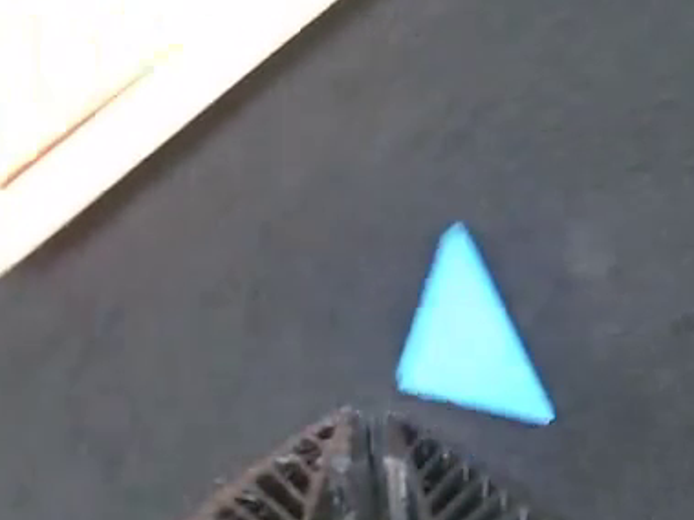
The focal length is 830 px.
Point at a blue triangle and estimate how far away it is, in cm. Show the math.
Position in the image: (466, 356)
Edges: (397, 373), (510, 319)
Size in pixels = √((510 − 397)² + (373 − 319)²) = 125 px
Actual size ≈ 2.7 cm
Depth = focal length × actual size / size in pixels = 830 × 2.7 / 125 = 17.9 cm
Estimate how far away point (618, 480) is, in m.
0.20
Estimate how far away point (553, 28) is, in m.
0.16
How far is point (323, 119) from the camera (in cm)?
15.6
